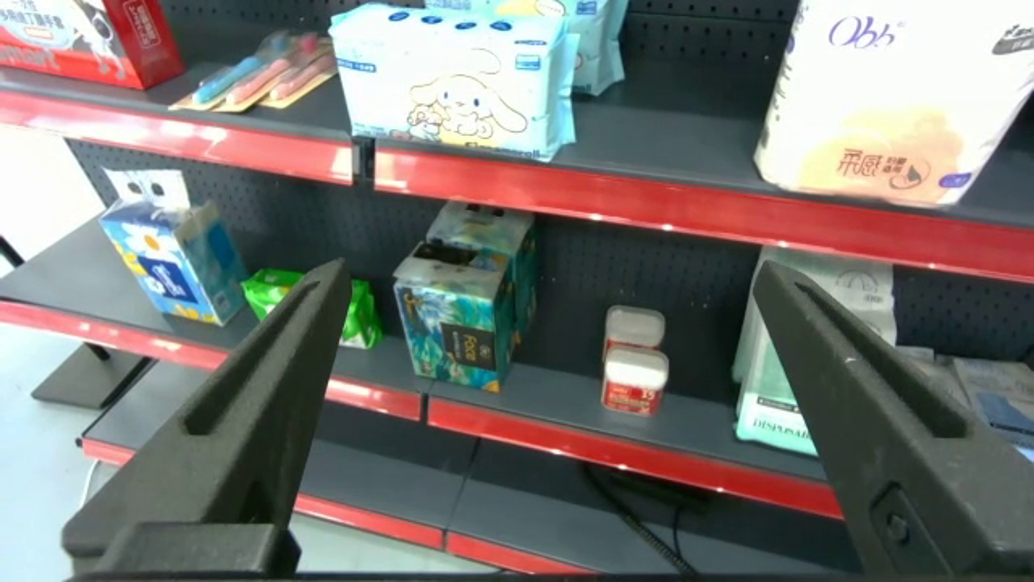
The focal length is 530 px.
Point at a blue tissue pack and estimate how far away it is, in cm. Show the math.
Position in the image: (458, 75)
Edges: (339, 72), (570, 91)
Apparent size = sqrt((570 - 339)^2 + (91 - 72)^2) = 232 px
True size ≈ 20.5 cm
Depth = focal length * true size / apparent size = 530 * 20.5 / 232 = 46.8 cm
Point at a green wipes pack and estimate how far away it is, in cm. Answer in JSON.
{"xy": [267, 288], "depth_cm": 77.3}
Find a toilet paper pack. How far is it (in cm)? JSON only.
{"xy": [907, 81], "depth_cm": 36.8}
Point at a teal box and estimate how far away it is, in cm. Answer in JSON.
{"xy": [454, 296], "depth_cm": 65.5}
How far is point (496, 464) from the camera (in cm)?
105.5
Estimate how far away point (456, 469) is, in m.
1.047
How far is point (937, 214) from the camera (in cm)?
41.3
